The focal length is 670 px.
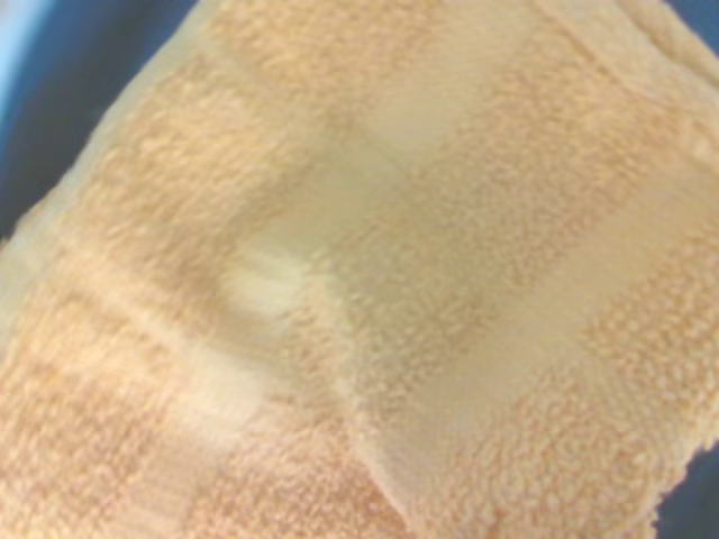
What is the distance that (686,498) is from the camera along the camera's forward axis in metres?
0.180

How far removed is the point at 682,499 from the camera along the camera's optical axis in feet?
0.590

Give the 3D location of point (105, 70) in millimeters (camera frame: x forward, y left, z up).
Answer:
(172, 67, 52)

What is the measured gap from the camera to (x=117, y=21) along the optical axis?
17.2 centimetres

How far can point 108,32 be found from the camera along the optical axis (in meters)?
0.172

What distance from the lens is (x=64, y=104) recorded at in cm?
17.2

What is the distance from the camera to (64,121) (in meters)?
0.173

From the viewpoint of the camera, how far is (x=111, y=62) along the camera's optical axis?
0.172 meters

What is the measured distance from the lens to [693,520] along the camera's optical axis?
7.12 inches

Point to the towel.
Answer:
[382,292]
